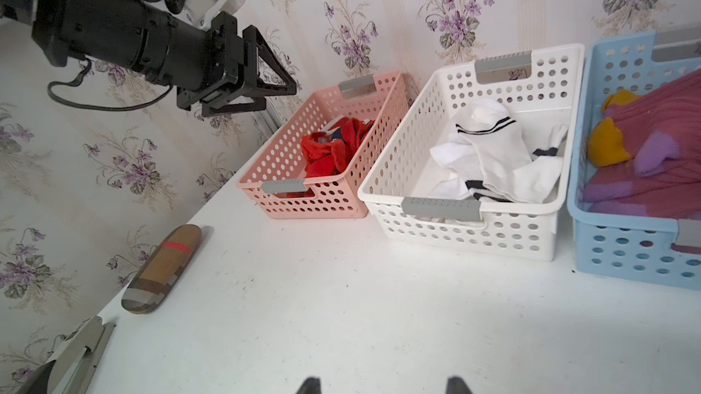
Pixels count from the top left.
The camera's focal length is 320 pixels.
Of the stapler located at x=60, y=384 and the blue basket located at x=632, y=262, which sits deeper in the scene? the stapler
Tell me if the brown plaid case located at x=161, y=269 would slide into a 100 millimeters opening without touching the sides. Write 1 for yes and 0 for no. 1
